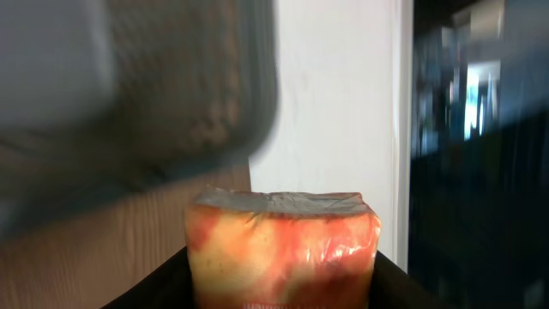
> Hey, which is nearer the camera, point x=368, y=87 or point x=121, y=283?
point x=121, y=283
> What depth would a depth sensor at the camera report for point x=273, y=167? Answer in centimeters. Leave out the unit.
68.8
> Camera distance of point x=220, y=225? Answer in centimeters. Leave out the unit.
7.1
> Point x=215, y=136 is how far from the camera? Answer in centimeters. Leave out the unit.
61.2
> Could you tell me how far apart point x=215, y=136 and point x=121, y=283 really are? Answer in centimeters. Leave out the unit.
32.0
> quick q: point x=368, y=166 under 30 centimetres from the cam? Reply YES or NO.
NO
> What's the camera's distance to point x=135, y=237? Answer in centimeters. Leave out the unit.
46.1
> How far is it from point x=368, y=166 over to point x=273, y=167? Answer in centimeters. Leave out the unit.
22.7
